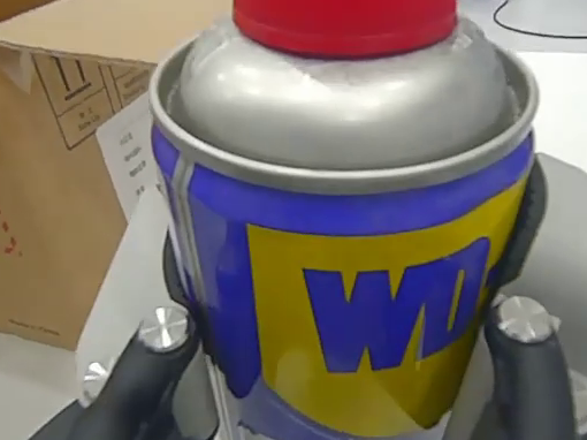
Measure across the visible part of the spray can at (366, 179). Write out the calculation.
Physical size: about 5.5 cm
Edges: (165, 187), (527, 173)
Size in the image = sqrt((527 - 165)^2 + (187 - 173)^2) = 362 px
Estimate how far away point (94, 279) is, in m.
0.25
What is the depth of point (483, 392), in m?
0.08
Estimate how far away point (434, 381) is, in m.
0.09
